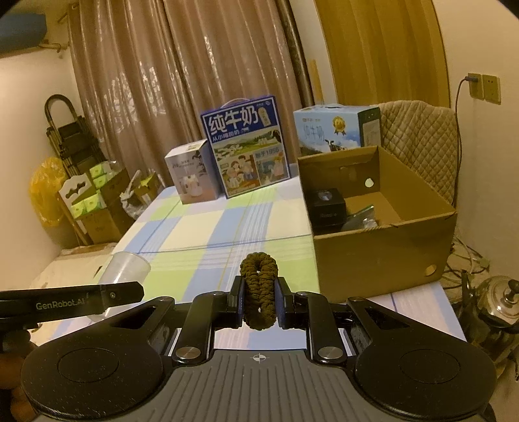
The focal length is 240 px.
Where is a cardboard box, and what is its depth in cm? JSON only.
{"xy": [406, 252], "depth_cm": 28.5}
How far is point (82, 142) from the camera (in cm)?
163.5
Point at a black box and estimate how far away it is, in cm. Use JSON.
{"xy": [327, 207], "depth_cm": 46.7}
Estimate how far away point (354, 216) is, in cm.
46.5
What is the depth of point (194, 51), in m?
1.36
